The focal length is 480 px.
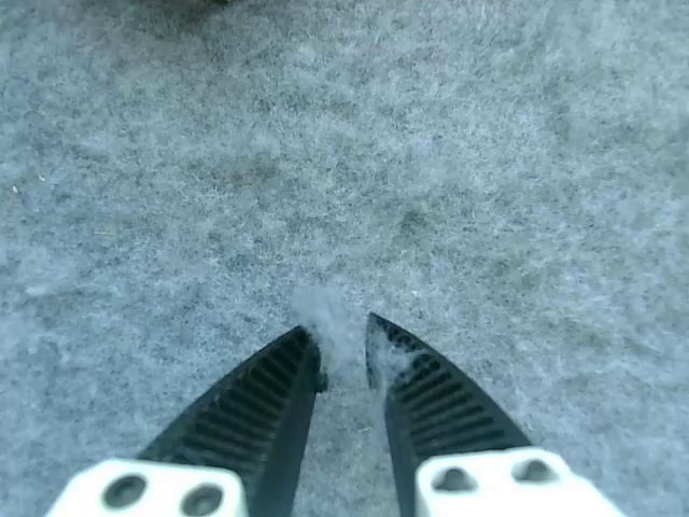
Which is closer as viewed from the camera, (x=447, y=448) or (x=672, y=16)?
(x=447, y=448)

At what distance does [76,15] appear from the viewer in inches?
5.70

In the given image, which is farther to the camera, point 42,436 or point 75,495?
point 42,436

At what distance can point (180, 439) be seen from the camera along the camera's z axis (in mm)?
83

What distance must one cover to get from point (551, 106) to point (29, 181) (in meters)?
0.151

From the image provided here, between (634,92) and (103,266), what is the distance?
156 mm

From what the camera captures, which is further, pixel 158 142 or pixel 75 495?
pixel 158 142

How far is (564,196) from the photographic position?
0.439 feet

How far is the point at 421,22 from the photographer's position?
0.139 meters

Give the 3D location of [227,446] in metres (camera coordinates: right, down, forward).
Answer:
(-0.020, 0.032, 0.083)

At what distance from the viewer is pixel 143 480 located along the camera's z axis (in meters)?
0.071

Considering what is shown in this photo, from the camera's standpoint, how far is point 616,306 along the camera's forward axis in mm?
131

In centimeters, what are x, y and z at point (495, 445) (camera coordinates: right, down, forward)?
(2.5, 3.1, 8.2)

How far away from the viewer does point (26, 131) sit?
0.143 meters

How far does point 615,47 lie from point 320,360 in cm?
11.9

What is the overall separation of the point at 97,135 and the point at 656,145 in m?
0.157

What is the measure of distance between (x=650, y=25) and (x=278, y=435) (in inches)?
5.76

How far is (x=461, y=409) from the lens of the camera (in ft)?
0.300

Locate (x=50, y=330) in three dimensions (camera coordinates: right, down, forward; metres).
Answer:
(-0.083, 0.021, 0.138)

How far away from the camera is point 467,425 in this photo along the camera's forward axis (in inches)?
3.43

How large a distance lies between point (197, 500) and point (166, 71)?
11.9 centimetres
